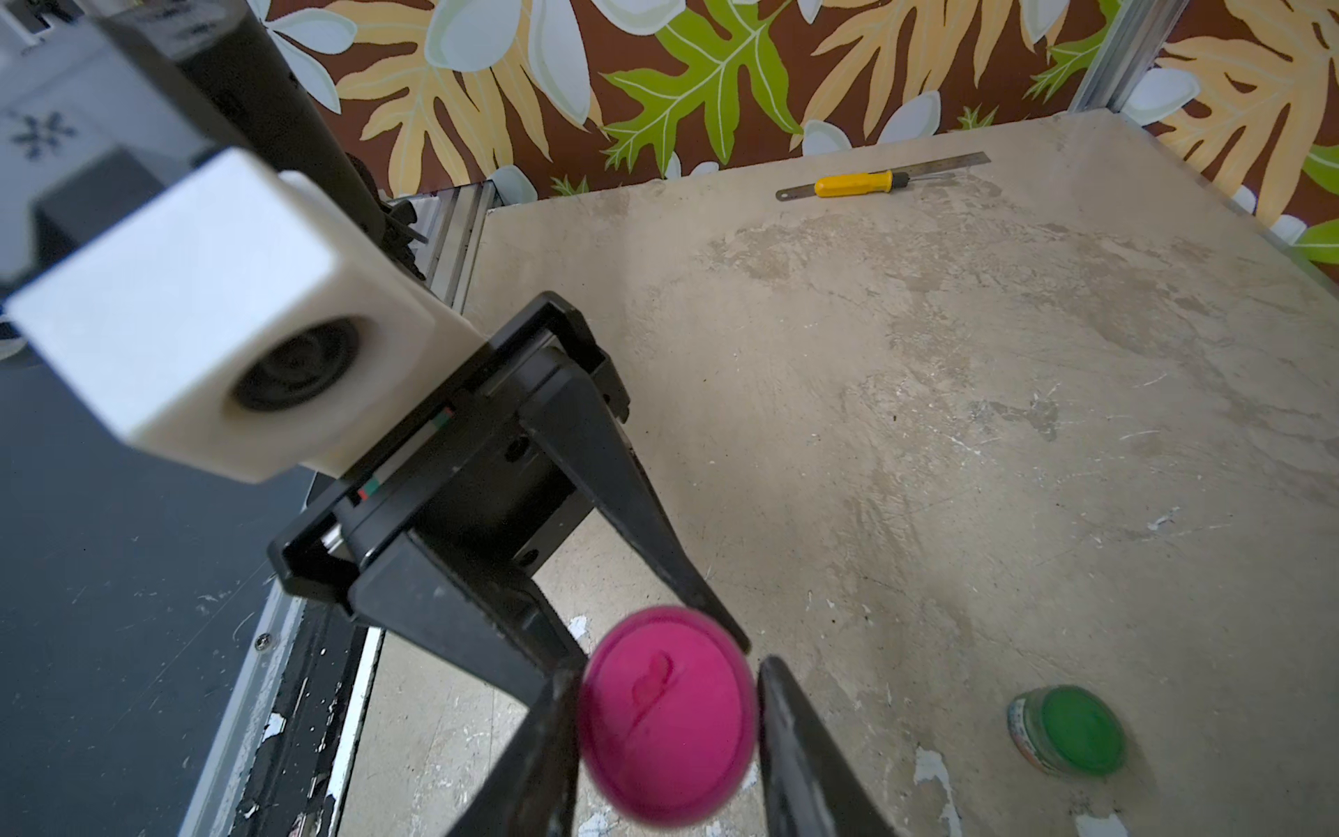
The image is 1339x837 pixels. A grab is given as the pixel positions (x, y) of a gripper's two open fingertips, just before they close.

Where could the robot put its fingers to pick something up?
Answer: [[1020, 667], [1080, 806]]

